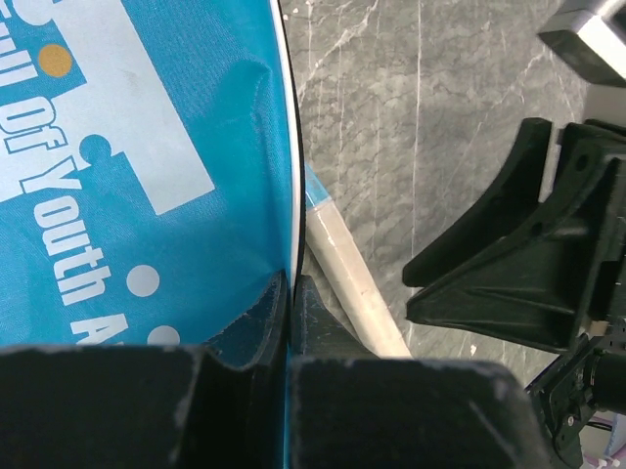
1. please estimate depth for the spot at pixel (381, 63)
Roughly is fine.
12 in.
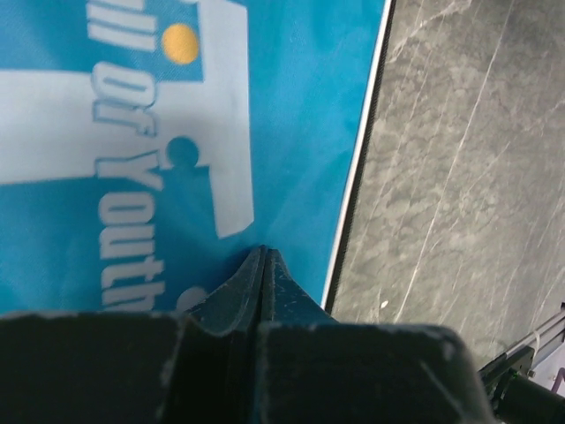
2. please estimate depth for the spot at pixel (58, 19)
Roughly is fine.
4 in.
